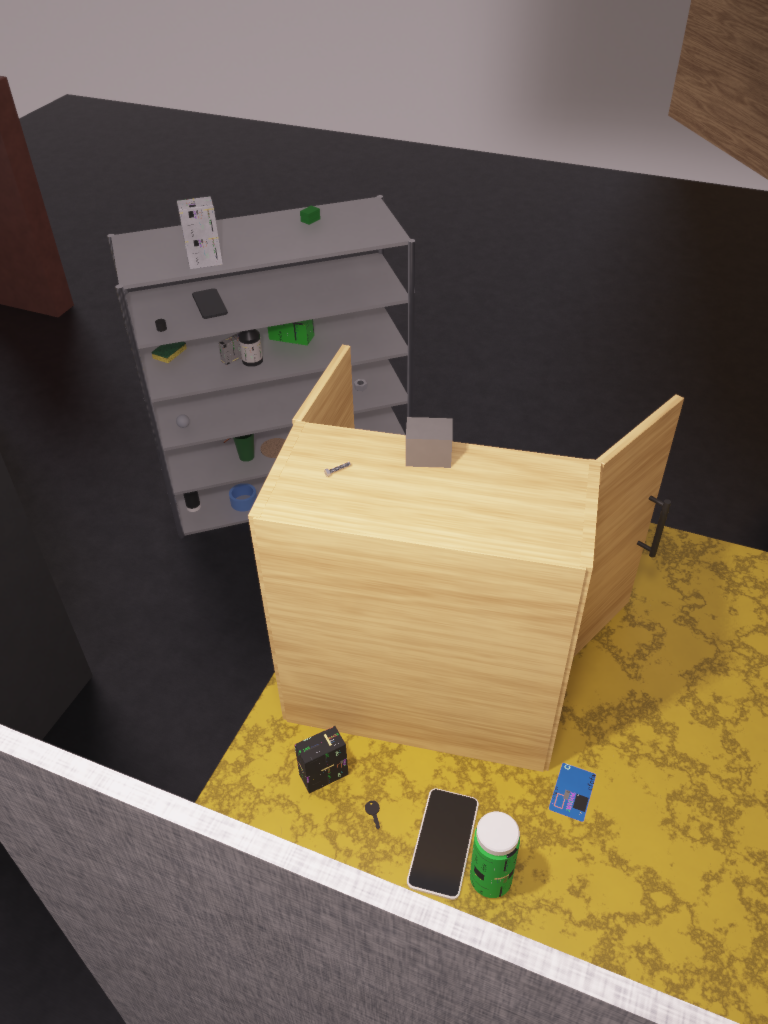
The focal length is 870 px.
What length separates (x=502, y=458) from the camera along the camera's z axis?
1195mm

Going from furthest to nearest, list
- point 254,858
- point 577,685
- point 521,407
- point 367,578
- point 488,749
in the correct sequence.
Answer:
1. point 521,407
2. point 577,685
3. point 488,749
4. point 367,578
5. point 254,858

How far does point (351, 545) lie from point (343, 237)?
64.08 inches

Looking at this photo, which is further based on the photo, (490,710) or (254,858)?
(490,710)

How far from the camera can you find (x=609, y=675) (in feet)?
4.902

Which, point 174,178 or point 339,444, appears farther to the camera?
point 174,178

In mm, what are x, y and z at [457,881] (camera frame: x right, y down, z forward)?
(104, 525, 1232)

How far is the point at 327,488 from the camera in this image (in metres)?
1.156

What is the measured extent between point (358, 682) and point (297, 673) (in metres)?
0.097

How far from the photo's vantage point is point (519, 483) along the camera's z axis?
1.157m

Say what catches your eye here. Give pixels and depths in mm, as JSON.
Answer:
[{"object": "block", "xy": [428, 442], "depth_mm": 1154}, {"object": "card", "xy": [572, 792], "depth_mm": 1336}]

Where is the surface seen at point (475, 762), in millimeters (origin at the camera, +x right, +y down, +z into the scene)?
(145, 398, 1377)

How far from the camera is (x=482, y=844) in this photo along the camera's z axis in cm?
113.3

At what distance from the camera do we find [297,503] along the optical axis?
1135 millimetres

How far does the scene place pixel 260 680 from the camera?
8.291ft

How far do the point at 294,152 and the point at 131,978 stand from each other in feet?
16.992

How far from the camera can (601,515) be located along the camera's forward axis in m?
1.273

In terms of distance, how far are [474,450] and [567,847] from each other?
23.63 inches
